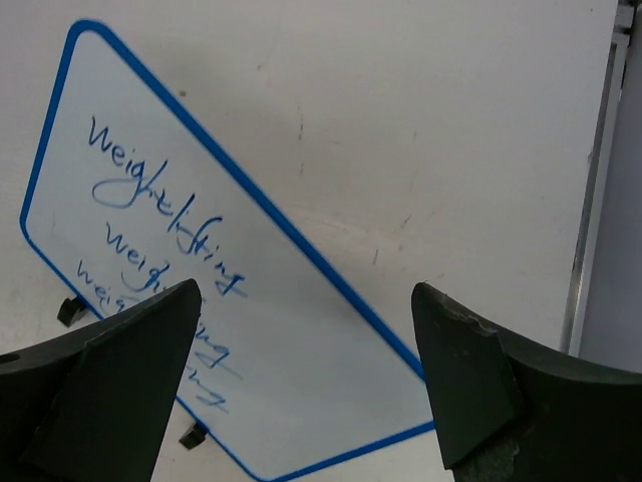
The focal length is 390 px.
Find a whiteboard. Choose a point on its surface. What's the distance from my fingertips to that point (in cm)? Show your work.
Where the fingertips would meet: at (304, 290), depth ≈ 14.9 cm
Whiteboard: at (299, 381), depth ≈ 25.1 cm
Ahead = object depth - fingertip depth = 25.1 - 14.9 = 10.2 cm
Right of the fingertips ≈ -0.8 cm
Down from the fingertips ≈ 6.9 cm
Total distance = sqrt(ahead^2 + right^2 + down^2) = sqrt(10.2^2 + (-0.8)^2 + 6.9^2) = 12.3 cm
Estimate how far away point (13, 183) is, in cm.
34.5
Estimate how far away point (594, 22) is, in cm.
37.4
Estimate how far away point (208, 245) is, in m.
0.237
